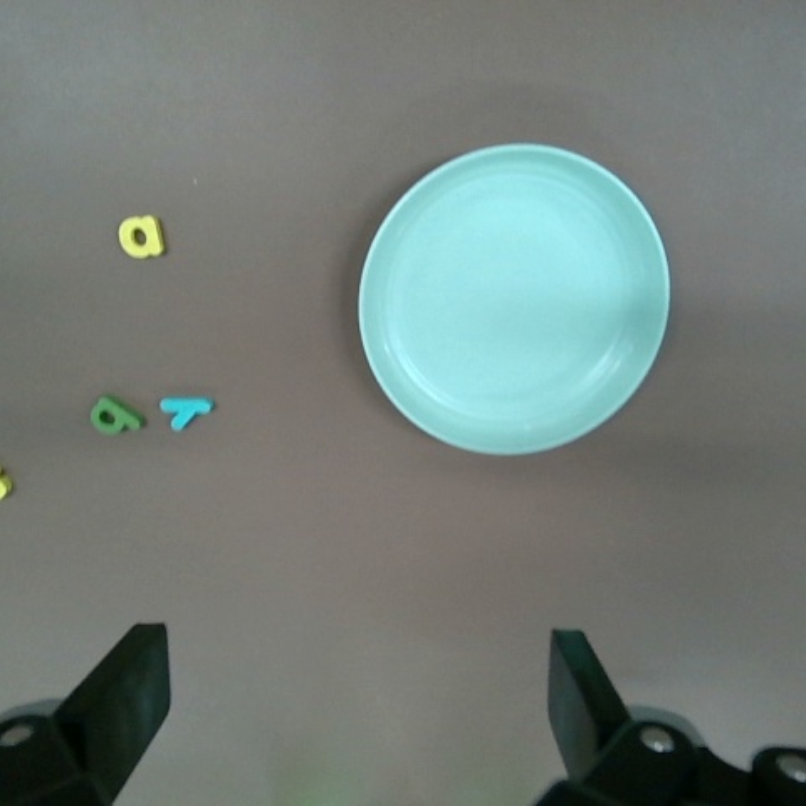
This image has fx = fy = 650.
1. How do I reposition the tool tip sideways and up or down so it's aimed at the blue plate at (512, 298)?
3 inches right, 4 inches up
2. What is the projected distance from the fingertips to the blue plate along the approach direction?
approximately 11 inches
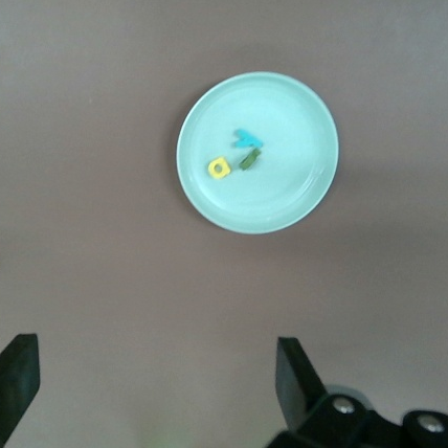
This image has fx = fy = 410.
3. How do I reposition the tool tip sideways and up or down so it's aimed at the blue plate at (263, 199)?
4 inches right, 1 inch up
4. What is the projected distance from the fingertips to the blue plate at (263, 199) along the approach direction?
approximately 15 inches
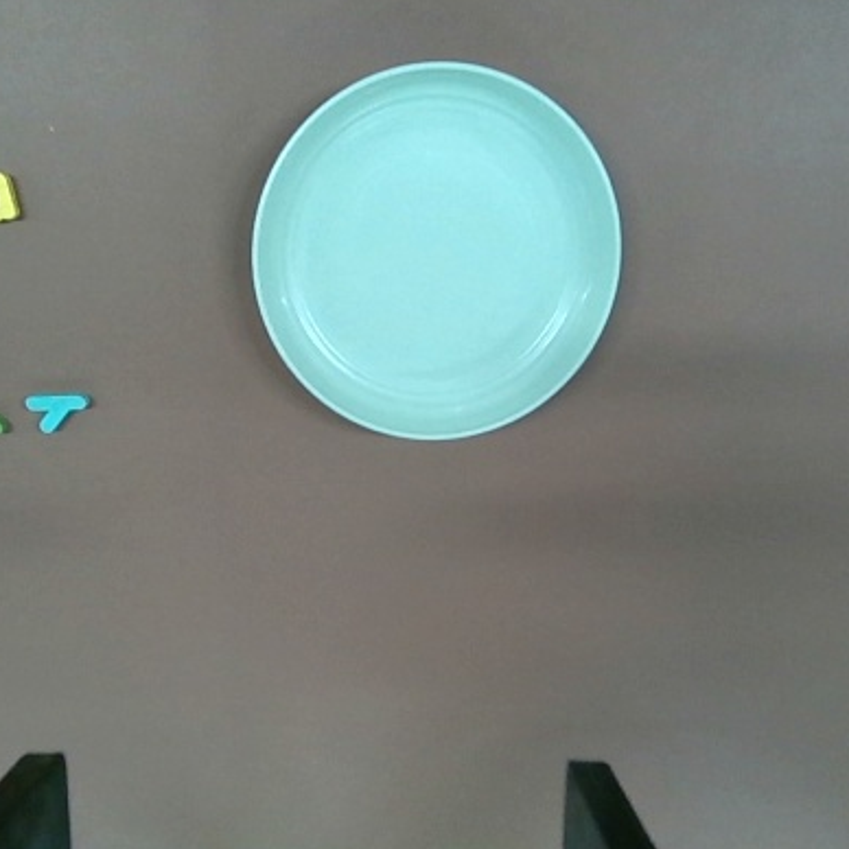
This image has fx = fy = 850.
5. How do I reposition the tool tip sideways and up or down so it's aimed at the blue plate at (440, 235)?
2 inches right, 6 inches up
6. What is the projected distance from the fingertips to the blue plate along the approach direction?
approximately 13 inches
